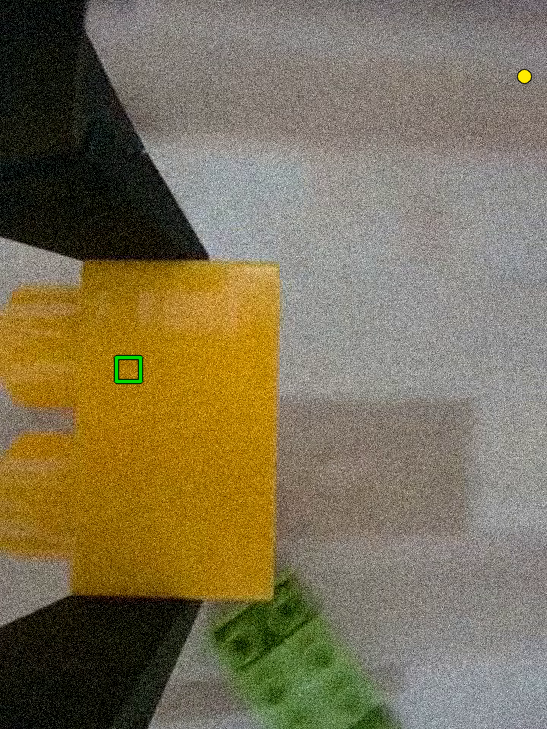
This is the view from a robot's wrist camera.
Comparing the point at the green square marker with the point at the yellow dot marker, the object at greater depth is the point at the yellow dot marker.
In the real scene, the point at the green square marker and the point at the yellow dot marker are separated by 18.3 cm, point to point.
